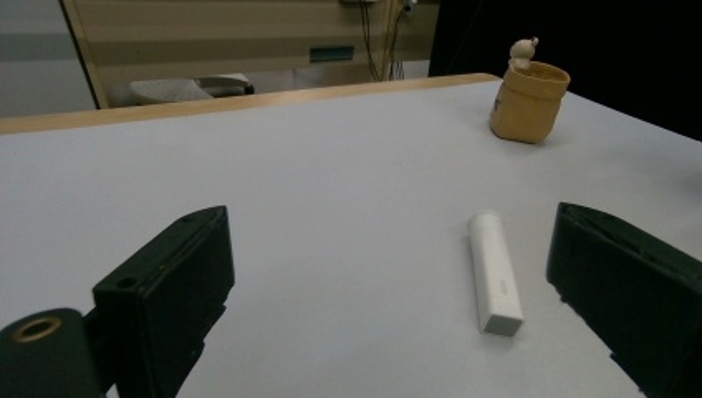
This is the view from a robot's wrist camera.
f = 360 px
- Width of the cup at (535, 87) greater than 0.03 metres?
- Yes.
